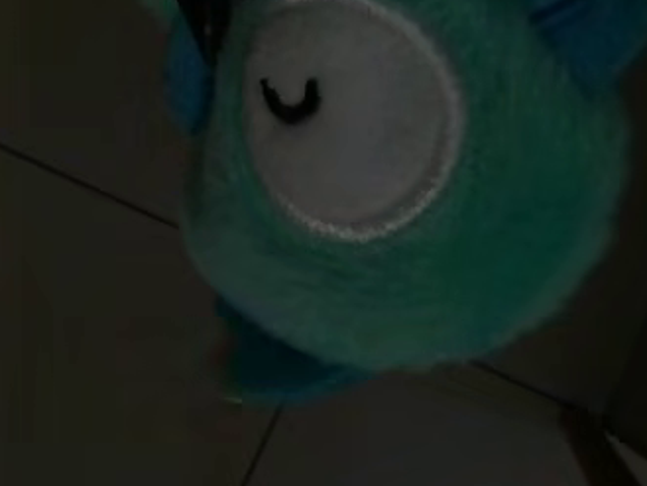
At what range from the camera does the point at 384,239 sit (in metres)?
0.077

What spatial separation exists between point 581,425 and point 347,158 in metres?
0.707

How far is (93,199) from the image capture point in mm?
668

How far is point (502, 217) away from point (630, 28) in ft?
0.070

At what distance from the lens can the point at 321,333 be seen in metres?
0.087

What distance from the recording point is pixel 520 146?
7.8 centimetres

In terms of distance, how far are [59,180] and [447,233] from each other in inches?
24.83

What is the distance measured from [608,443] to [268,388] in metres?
0.642

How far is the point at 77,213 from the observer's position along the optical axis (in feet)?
2.190

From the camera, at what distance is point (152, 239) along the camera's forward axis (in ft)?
2.242

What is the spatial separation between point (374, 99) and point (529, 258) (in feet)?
0.080

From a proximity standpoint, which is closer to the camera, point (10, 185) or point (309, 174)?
point (309, 174)

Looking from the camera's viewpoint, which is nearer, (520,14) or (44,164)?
(520,14)

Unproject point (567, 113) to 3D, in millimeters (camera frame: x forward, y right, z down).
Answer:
(78, 24, -13)

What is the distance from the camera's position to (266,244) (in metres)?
0.085

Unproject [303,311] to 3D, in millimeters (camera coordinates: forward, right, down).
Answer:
(87, -2, 7)

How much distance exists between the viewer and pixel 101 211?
2.200ft

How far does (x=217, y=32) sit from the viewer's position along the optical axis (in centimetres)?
7.9

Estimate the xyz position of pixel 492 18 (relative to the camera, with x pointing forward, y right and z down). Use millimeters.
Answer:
(74, 16, -21)

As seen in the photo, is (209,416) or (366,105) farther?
(209,416)

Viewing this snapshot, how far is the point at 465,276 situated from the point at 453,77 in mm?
21
